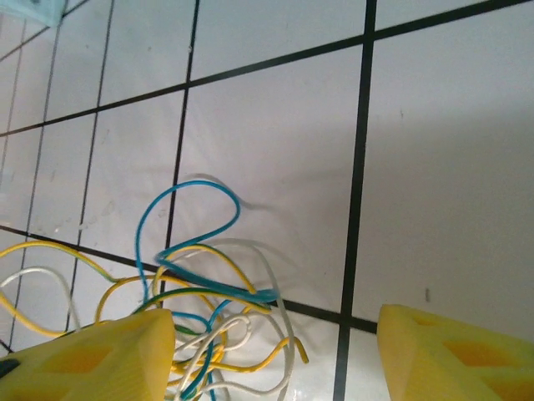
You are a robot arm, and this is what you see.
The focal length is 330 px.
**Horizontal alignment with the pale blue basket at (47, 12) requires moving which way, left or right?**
left

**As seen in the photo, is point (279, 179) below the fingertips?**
no

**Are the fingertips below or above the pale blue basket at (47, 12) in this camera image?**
below

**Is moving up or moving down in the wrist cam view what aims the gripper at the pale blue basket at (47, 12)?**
up

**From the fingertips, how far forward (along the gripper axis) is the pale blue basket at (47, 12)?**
approx. 26.2 centimetres

